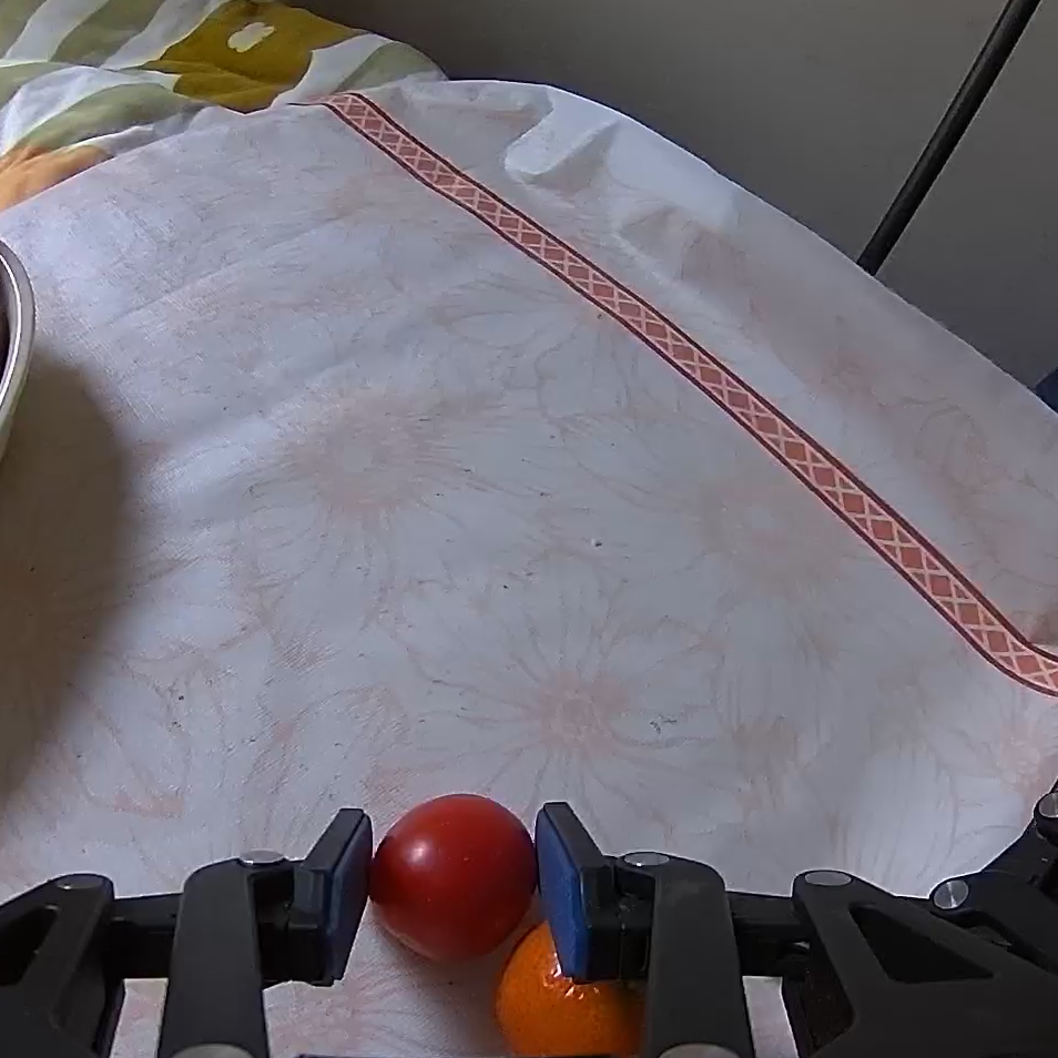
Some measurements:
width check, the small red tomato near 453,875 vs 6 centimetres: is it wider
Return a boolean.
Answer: false
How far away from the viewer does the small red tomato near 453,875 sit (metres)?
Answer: Estimated at 0.142 metres.
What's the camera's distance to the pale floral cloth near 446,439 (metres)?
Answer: Looks like 0.227 metres.
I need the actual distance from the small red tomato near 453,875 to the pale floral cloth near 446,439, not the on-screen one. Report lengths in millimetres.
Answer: That's roughly 130 millimetres.
